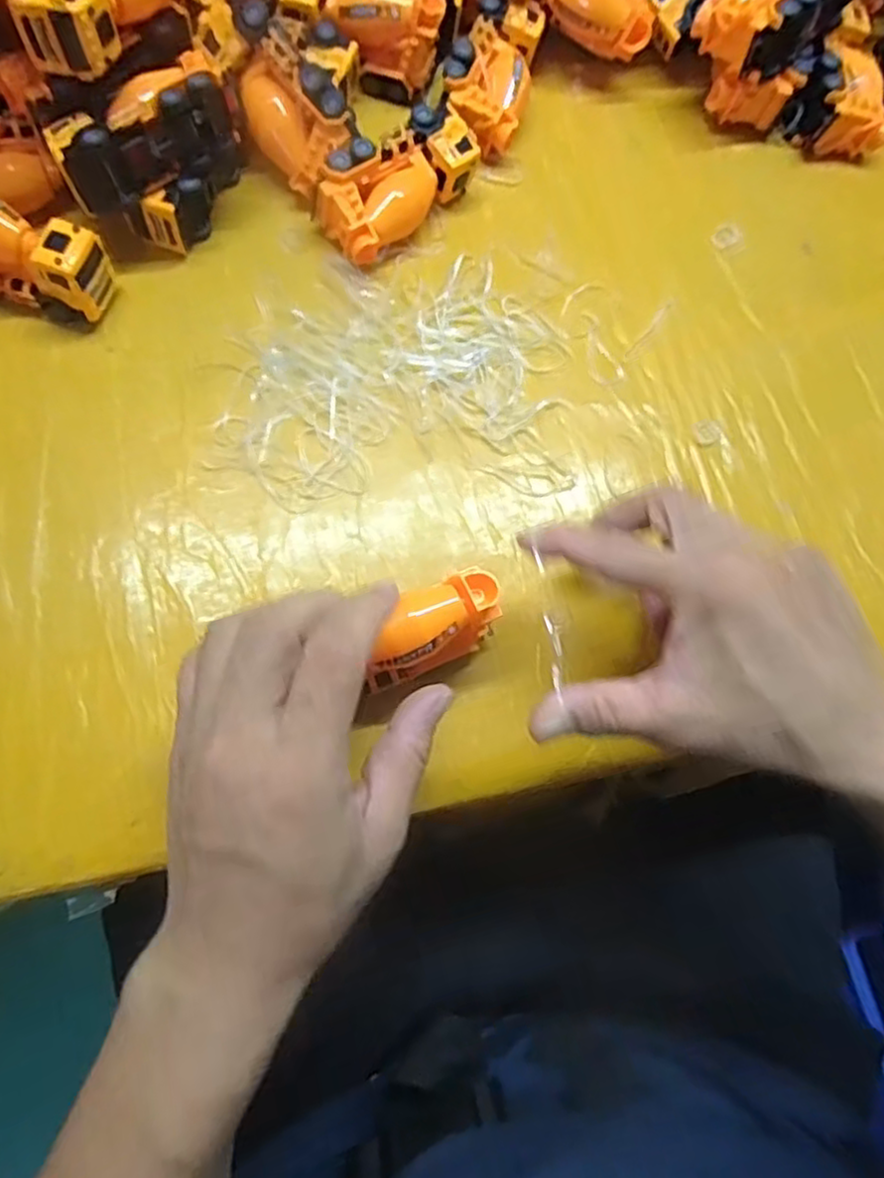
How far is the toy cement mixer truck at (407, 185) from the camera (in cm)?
41.9
